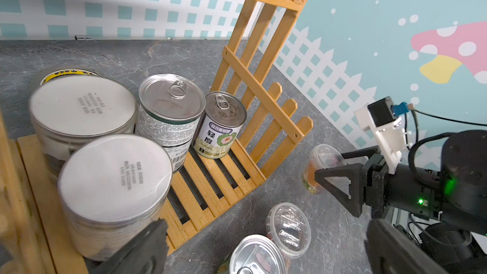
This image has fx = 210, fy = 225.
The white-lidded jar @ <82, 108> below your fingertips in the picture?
no
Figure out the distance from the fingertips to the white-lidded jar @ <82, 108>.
22 cm
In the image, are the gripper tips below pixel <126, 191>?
yes
